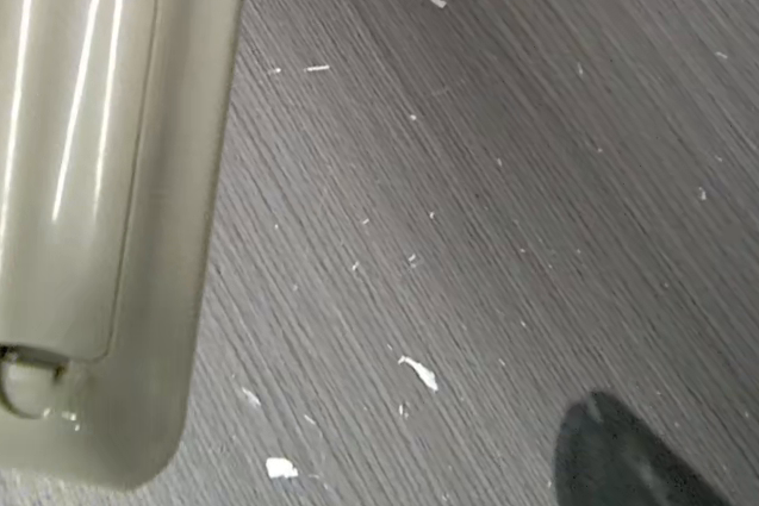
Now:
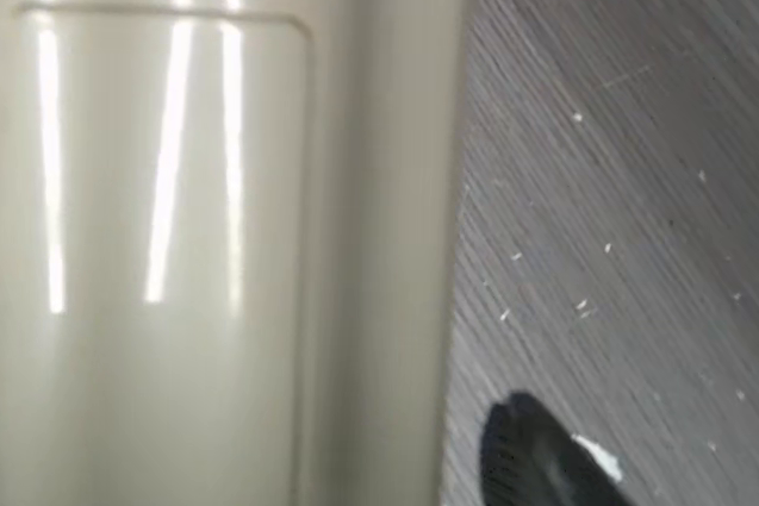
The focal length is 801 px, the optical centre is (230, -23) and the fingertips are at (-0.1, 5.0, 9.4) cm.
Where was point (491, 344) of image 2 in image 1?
[343, 287]
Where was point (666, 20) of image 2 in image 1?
[477, 48]
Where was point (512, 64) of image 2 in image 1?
[367, 77]
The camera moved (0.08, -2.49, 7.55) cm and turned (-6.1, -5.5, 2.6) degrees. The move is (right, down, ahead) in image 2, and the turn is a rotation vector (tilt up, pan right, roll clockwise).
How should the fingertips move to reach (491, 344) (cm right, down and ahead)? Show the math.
In image 1: (343, 287)
Lens distortion: small
Without the rotation = (343, 287) rotated by (6.1, 5.5, -2.6) degrees = (429, 190)
Disparity in y = 190 − 344 = -154 px
Pixels from centre = 190 − (-23) = 213 px
Depth = (focal length × move down − pixels from centre × move ahead) / disparity = (801 × (-2.49) − 213 × 7.55) / (-154) = (-1994.49 − 1608.15) / (-154) = -3602.64 / (-154) = 23.4 cm
Right of the camera ≈ 7.7 cm
Down from the camera ≈ 10.1 cm
From the fingertips = (right, down, depth) − fingertips = (7.7, 10.1, 23.4) − (-0.1, 5.0, 9.4) = (7.8, 5.1, 14.0) cm
Is that point where the fingertips would close? no
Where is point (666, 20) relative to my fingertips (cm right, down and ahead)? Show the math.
In image 1: (477, 48)
Lens distortion: small
Without the rotation = (477, 48) rotated by (6.1, 5.5, -2.6) degrees = (564, -50)
Disparity in x = 564 − 666 = -102 px
Pixels from centre = 564 − 230 = 334 px
Depth = (focal length × move right − pixels from centre × move ahead) / disparity = (801 × 0.08 − 334 × 7.55) / (-102) = (64.08 − 2521.7) / (-102) = -2457.62 / (-102) = 24.1 cm
Right of the camera = (x − centre x) × depth / focal length = (666 − 230) × 24.1 / 801 = 13.1 cm
Down from the camera = (y − centre y) × depth / focal length = (20 − (-23)) × 24.1 / 801 = 1.3 cm
From the fingertips = (right, down, depth) − fingertips = (13.1, 1.3, 24.1) − (-0.1, 5.0, 9.4) = (13.2, -3.7, 14.7) cm
Is that point where the fingertips would close? no
